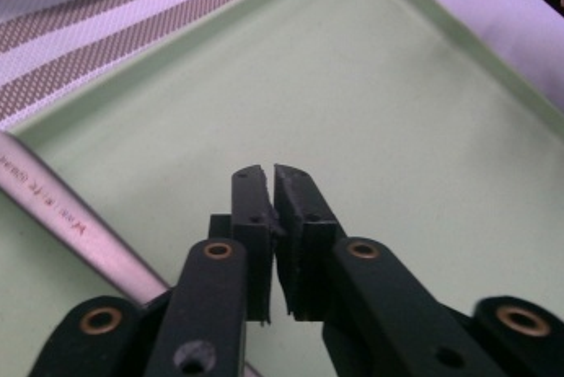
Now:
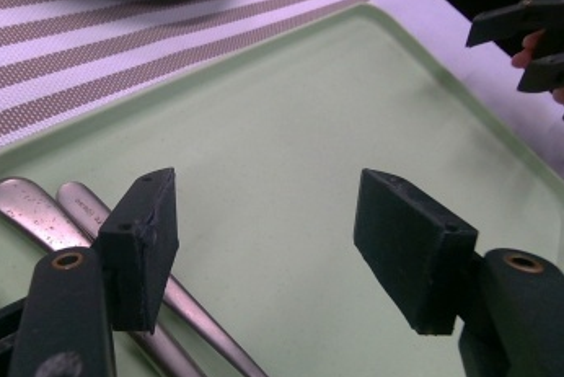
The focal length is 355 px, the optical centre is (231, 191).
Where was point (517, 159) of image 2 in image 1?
[553, 133]
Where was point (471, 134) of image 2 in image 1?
[495, 108]
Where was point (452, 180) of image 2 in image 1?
[476, 183]
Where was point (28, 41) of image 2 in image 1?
out of view
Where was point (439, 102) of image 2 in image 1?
[451, 67]
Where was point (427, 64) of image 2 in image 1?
[433, 15]
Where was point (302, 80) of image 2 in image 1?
[259, 65]
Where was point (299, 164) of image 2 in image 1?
hidden
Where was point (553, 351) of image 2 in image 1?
on the gripper
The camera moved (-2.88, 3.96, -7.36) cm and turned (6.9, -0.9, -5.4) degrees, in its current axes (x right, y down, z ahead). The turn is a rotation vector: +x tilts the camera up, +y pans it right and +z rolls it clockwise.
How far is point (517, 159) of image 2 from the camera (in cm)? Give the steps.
Match in image 1: (553, 133)
Lens distortion: small
With the camera's turn undone = (553, 133) rotated by (-6.9, 0.9, 5.4) degrees = (563, 207)
Parallax in y = 207 - 159 = 48 px
Pixels from centre = 207 - 191 = 16 px
Depth = (focal length * move down - pixels from centre * move ahead) / parallax = (355 * 3.96 - 16 * (-7.36)) / 48 = (1405.8 - (-117.76)) / 48 = 1523.56 / 48 = 31.7 cm
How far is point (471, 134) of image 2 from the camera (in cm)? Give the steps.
Match in image 1: (495, 108)
Lens distortion: small
With the camera's turn undone = (495, 108) rotated by (-6.9, 0.9, 5.4) degrees = (504, 176)
Parallax in y = 176 - 134 = 42 px
Pixels from centre = 176 - 191 = -15 px
Depth = (focal length * move down - pixels from centre * move ahead) / parallax = (355 * 3.96 - (-15) * (-7.36)) / 42 = (1405.8 - 110.4) / 42 = 1295.4 / 42 = 30.8 cm
